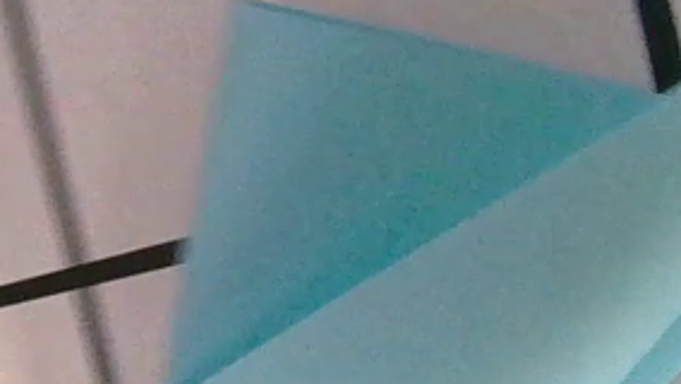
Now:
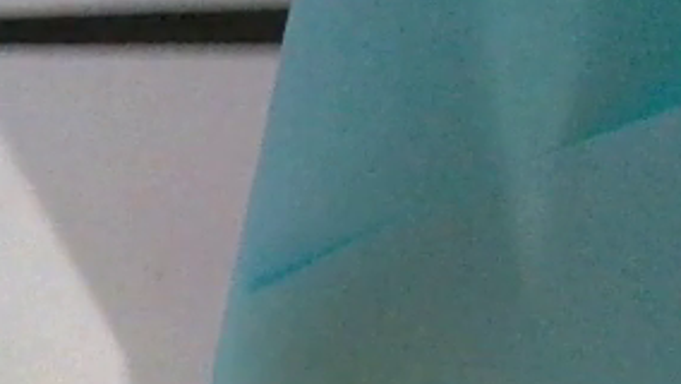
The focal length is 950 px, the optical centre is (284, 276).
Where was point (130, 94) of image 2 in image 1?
out of view
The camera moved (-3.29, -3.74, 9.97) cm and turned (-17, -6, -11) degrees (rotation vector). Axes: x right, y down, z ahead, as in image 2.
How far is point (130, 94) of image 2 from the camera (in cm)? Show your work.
Match in image 1: out of view, so can't triangulate
Depth by eye ≈ 9.1 cm
